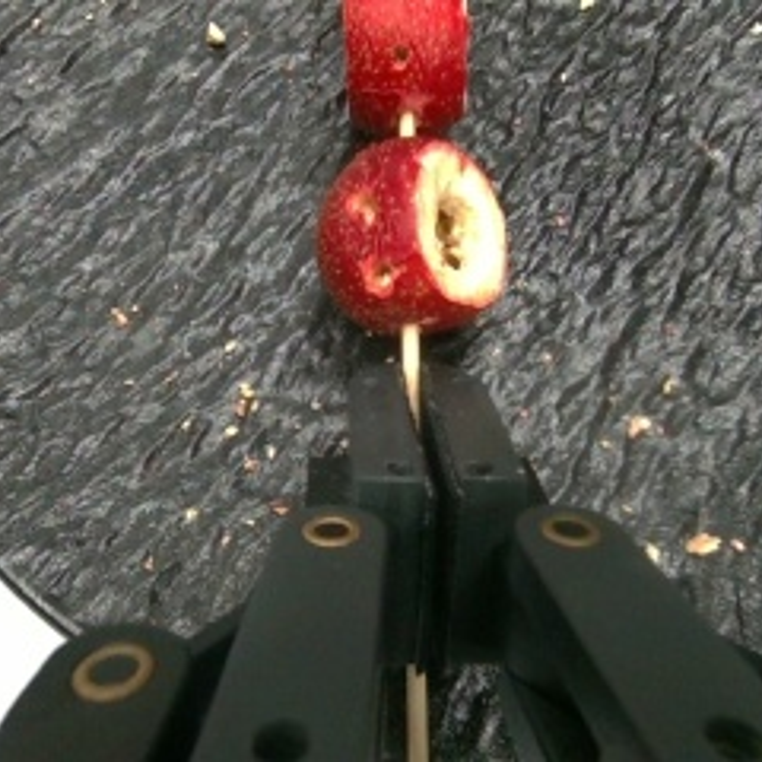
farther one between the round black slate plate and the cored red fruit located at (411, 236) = the round black slate plate
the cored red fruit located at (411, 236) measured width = 0.025 meters
